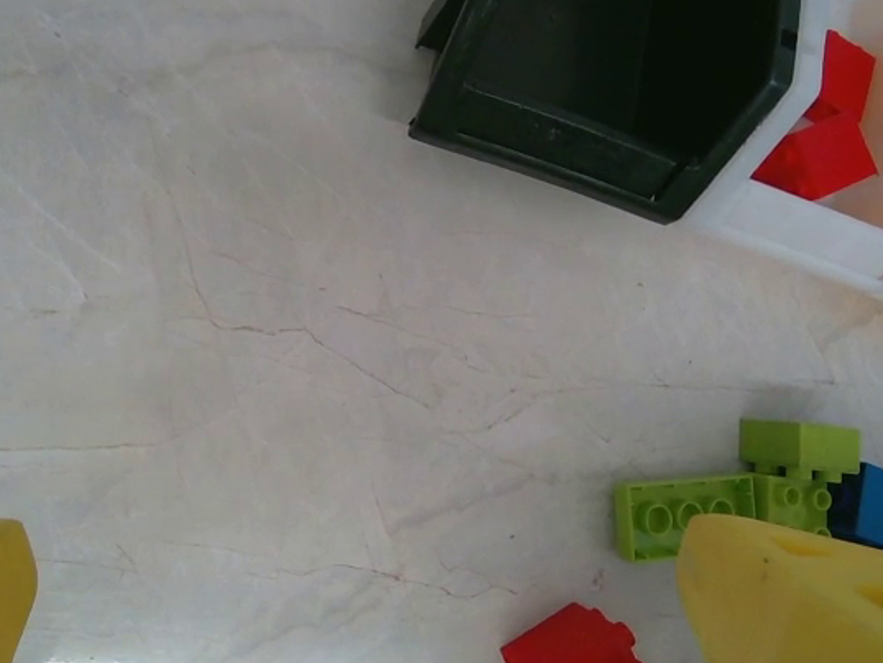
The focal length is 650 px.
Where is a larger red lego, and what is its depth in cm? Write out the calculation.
Location: (576, 658)
Edges: (502, 652), (632, 652)
Size in the image = 632 − 502 = 130 px
Actual size ≈ 4.8 cm
Depth = focal length × actual size ÷ size in the image = 650 × 4.8 ÷ 130 = 24.0 cm
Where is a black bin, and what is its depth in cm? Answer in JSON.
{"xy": [605, 71], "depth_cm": 29.9}
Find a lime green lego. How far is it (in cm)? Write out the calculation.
Location: (809, 449)
Edges: (797, 478), (801, 424)
Size in the image = √((801 − 797)² + (478 − 424)²) = 54 px
Actual size ≈ 2.3 cm
Depth = focal length × actual size ÷ size in the image = 650 × 2.3 ÷ 54 = 27.7 cm
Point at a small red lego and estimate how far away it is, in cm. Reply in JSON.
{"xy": [846, 66], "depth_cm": 31.7}
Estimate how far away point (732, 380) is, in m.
0.300
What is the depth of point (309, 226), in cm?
26.0
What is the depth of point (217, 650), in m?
0.232
